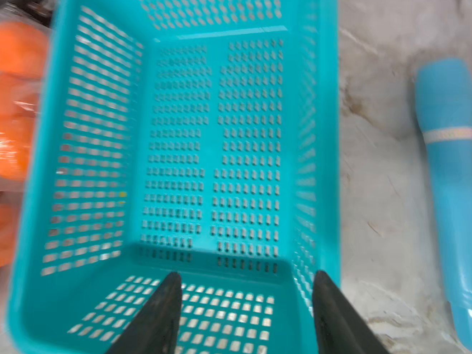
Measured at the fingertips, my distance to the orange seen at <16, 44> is 40.8 centimetres.
